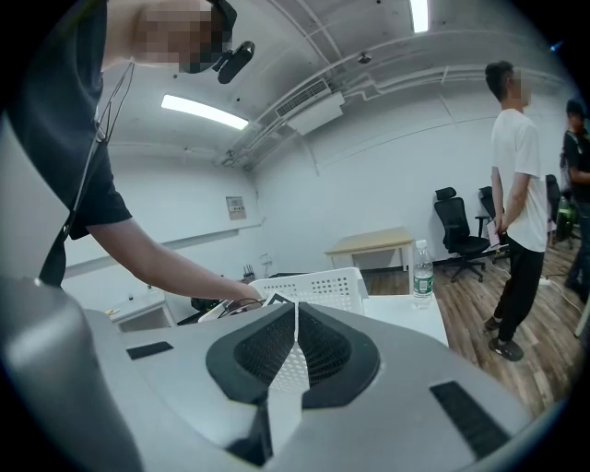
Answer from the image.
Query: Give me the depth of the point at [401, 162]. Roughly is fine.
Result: 1.8 m
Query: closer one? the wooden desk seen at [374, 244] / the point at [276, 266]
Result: The wooden desk seen at [374, 244]
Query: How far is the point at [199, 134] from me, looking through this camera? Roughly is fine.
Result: 2.0 m
